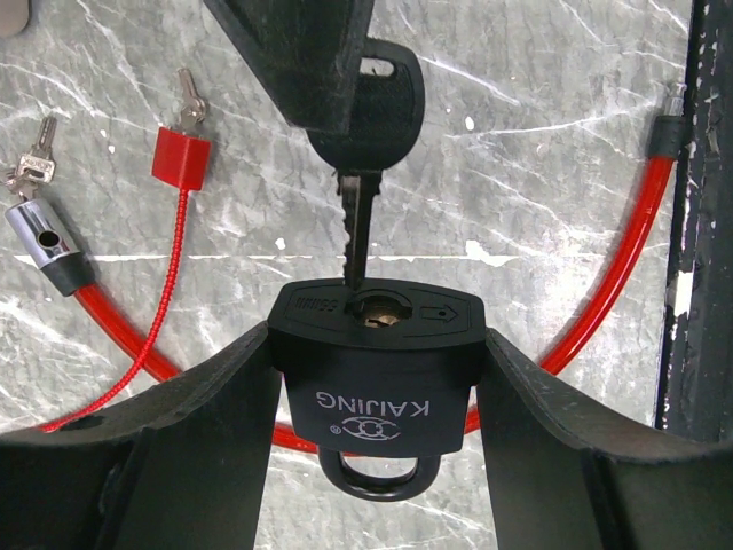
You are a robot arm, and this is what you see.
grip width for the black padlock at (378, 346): 5 cm
